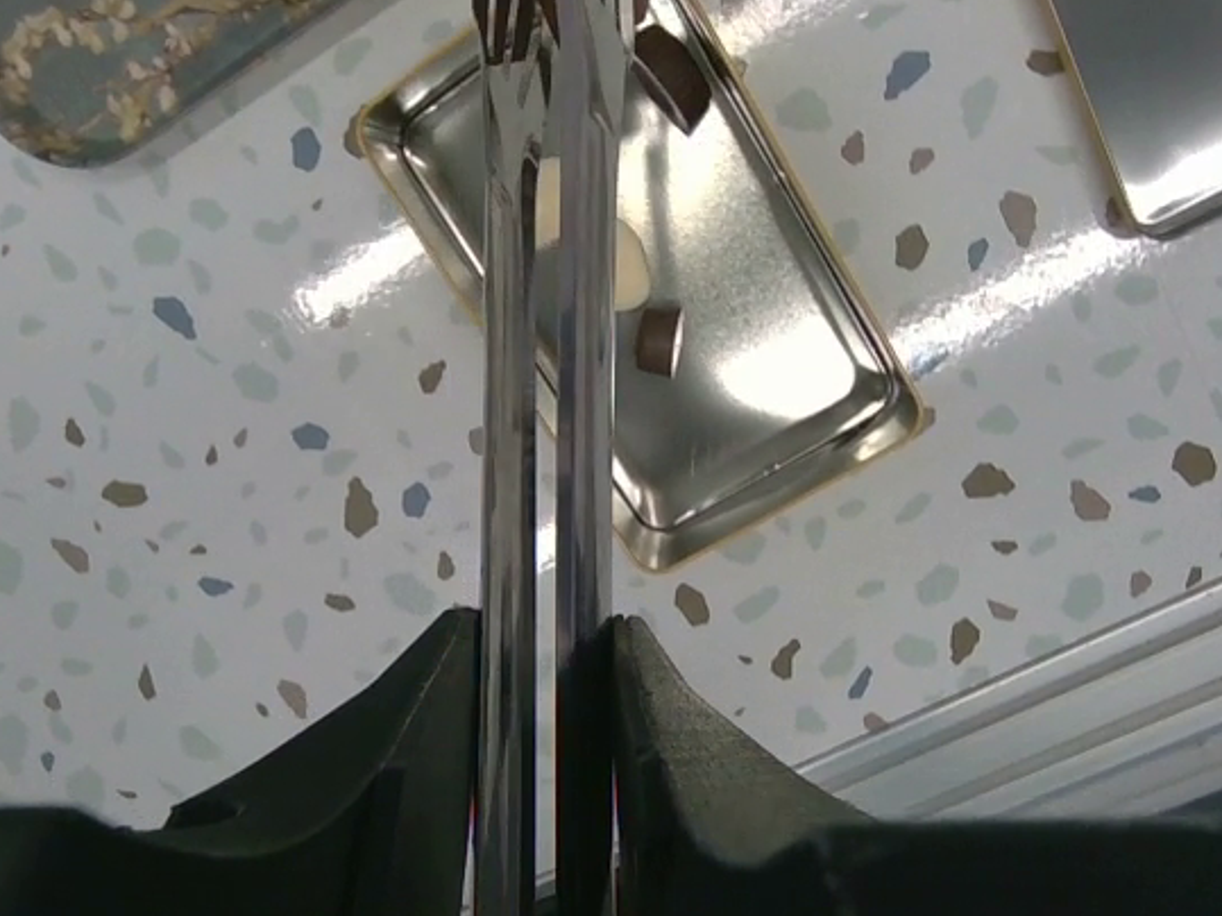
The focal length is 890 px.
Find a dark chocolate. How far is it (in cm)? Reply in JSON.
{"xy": [672, 80], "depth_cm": 30.1}
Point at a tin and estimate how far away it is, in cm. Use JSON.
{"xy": [794, 336], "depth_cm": 33.9}
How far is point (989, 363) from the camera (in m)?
0.338
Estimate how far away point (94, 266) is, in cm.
36.0
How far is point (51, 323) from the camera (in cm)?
36.9
